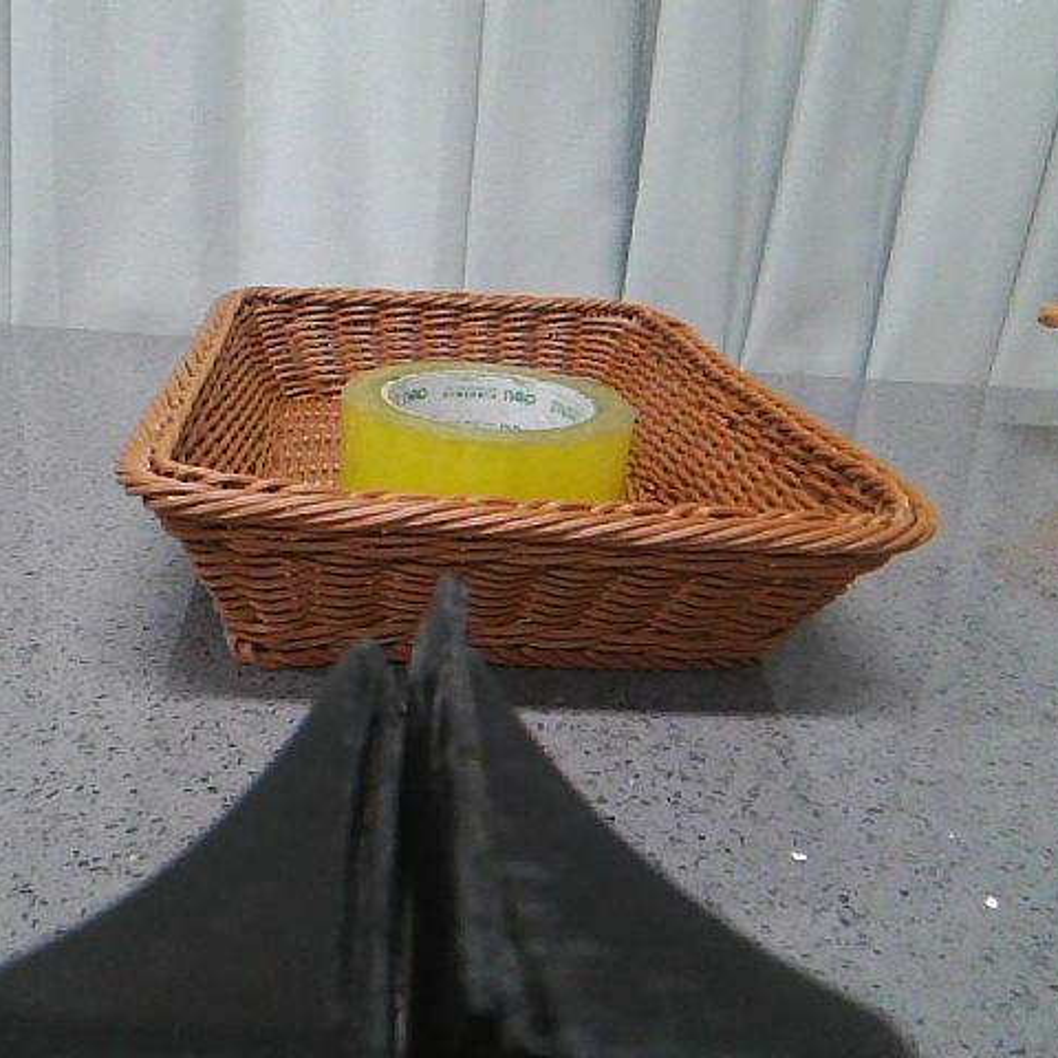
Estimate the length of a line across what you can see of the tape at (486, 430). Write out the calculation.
True size ≈ 10.4 cm
Edge pixels: (343, 423), (631, 439)
Apparent size = √((631 - 343)² + (439 - 423)²) = 288 px
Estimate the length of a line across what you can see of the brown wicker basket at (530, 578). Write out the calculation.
True size ≈ 24.2 cm
Edge pixels: (120, 477), (900, 477)
Apparent size = 900 - 120 = 780 px
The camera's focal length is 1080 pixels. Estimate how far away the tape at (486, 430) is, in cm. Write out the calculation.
Distance = focal length · true size / apparent size = 1080 · 10.4 / 288 = 39.0 cm
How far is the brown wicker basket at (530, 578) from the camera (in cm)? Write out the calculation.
Distance = focal length · true size / apparent size = 1080 · 24.2 / 780 = 33.5 cm
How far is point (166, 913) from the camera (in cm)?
6.7
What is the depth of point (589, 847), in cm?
7.9
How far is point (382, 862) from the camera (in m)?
0.09
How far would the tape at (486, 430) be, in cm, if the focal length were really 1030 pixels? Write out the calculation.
Distance = focal length · true size / apparent size = 1030 · 10.4 / 288 = 37.2 cm
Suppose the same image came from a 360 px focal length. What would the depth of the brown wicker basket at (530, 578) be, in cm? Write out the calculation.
Distance = focal length · true size / apparent size = 360 · 24.2 / 780 = 11.2 cm
